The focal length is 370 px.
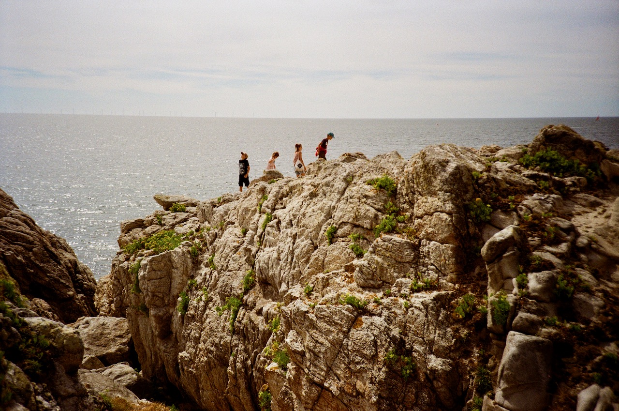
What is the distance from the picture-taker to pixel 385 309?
35.1 ft

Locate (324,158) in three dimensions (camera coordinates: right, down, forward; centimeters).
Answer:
(83, -265, 2058)

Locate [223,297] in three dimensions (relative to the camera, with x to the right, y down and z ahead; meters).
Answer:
(-3.93, 4.20, 16.73)

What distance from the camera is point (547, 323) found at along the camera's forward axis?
334 inches

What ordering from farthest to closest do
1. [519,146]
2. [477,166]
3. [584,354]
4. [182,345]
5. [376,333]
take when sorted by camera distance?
[182,345]
[519,146]
[477,166]
[376,333]
[584,354]

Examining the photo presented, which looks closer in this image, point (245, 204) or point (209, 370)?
point (209, 370)

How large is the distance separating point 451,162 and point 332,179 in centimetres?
509

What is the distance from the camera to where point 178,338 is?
60.4 feet

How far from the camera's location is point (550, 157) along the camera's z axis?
43.0ft

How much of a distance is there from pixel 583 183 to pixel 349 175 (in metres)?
7.90

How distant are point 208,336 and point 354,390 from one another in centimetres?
859

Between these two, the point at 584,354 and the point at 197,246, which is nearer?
the point at 584,354

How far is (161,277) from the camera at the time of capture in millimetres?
19281

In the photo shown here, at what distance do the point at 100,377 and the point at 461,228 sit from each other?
15047 mm

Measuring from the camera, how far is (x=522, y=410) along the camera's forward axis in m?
8.10

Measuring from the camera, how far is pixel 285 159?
76.1 meters

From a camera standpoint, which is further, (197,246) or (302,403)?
(197,246)

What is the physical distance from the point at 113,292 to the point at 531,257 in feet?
82.2

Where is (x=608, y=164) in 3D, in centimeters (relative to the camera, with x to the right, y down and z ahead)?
(994, -137, 1224)

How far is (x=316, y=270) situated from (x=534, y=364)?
7119 mm

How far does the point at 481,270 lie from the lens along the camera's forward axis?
10.7 metres

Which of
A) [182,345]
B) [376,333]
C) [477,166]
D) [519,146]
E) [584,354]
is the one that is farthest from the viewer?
[182,345]

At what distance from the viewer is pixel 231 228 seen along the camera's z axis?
19141 mm
